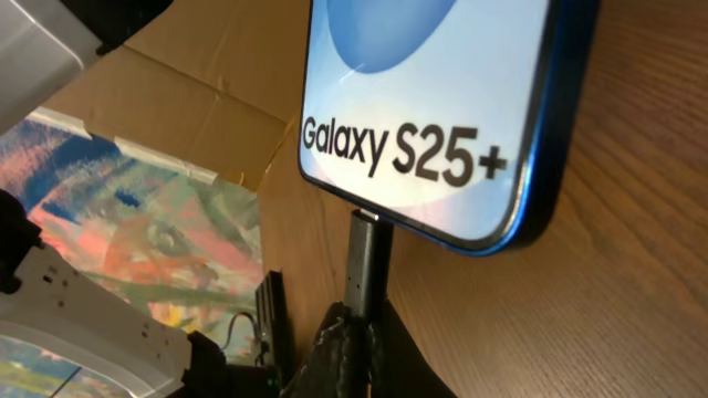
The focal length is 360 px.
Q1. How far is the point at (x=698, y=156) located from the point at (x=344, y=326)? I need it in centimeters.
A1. approx. 25.3 cm

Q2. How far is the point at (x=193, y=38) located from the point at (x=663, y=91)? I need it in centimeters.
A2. approx. 75.9 cm

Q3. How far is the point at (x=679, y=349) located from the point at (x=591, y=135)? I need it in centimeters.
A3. approx. 15.0 cm

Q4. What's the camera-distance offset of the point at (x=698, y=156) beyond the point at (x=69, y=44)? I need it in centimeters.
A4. approx. 2.8 cm

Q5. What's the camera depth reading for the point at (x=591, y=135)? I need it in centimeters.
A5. approx. 26.8 cm

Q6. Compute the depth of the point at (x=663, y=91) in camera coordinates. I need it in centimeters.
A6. approx. 23.9 cm

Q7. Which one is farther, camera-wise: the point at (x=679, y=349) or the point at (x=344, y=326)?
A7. the point at (x=679, y=349)

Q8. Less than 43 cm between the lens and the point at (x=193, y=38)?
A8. no

